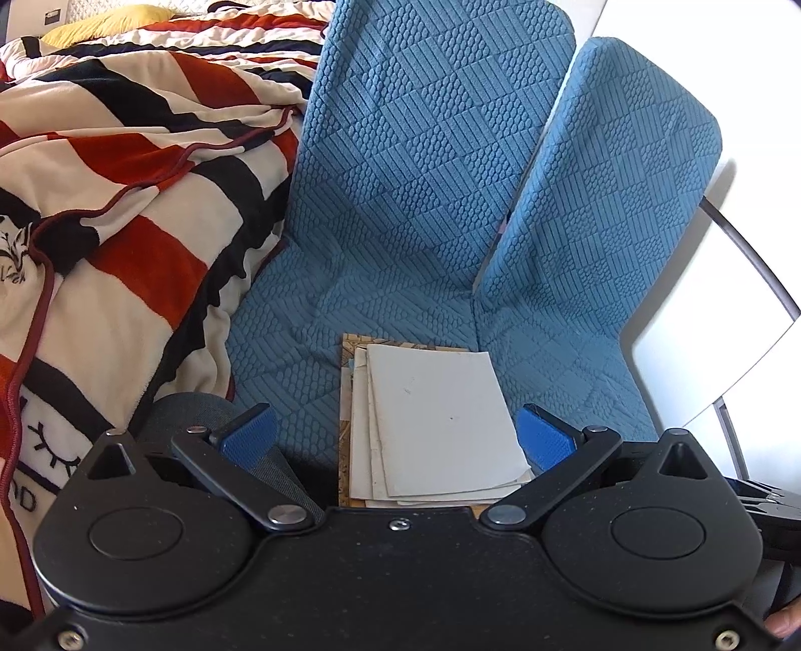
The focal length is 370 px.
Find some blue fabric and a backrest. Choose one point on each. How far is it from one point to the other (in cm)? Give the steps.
Blue fabric: at (432, 100), depth ~ 48.9 cm
Backrest: at (630, 152), depth ~ 48.3 cm
Difference in the image plane ~ 33.3 cm
Depth difference = 48.9 - 48.3 = 0.6 cm
Straight-line distance = sqrt(difference in the image plane**2 + depth difference**2) = sqrt(33.3**2 + 0.6**2) = 33.3 cm
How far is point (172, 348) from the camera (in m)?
0.314
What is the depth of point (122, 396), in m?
0.235
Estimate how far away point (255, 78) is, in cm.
55.3
